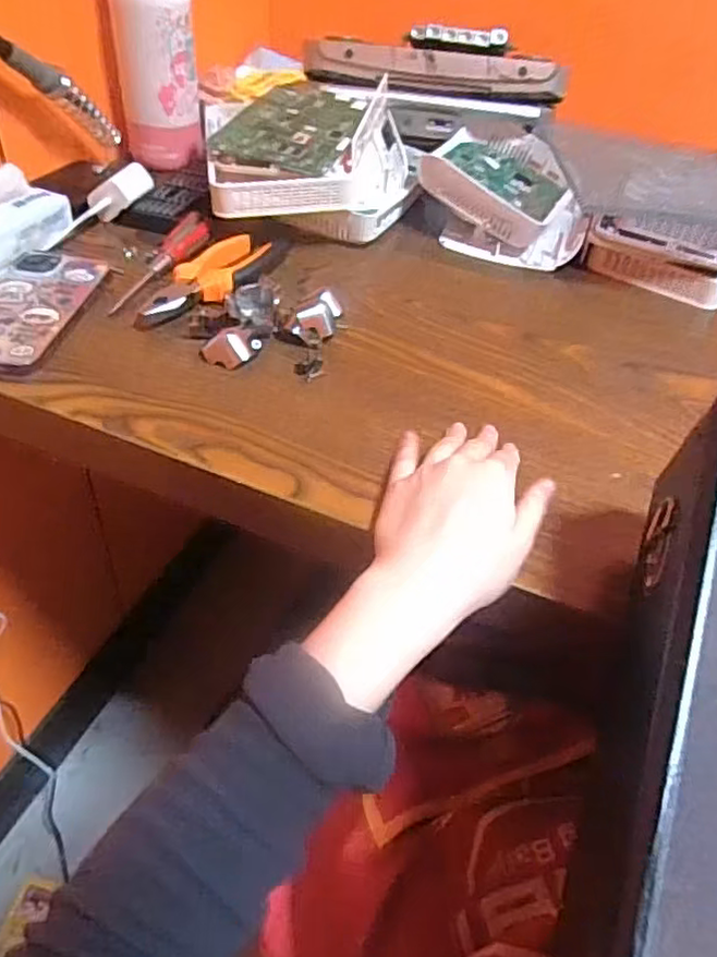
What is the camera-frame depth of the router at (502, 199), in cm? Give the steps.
Edge pixels: (420, 187), (571, 188)
Real size across the line of sight ≈ 14.3 cm
Size in pixels = sqrt((571 - 420)^2 + (188 - 187)^2) = 151 px
Focal length ≈ 680 px
Depth = focal length * real size / size in pixels = 680 * 14.3 / 151 = 64.4 cm
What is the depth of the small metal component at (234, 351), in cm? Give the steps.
Edge pixels: (208, 364), (251, 329)
Real size across the line of sight ≈ 3.7 cm
Size in pixels = sqrt((251 - 208)^2 + (364 - 329)^2) = 55 px
Depth = focal length * real size / size in pixels = 680 * 3.7 / 55 = 45.7 cm
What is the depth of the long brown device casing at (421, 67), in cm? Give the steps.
Edge pixels: (304, 57), (566, 84)
Real size across the line of sight ≈ 26.6 cm
Size in pixels = sqrt((566 - 304)^2 + (84 - 57)^2) = 263 px
Depth = focal length * real size / size in pixels = 680 * 26.6 / 263 = 68.8 cm
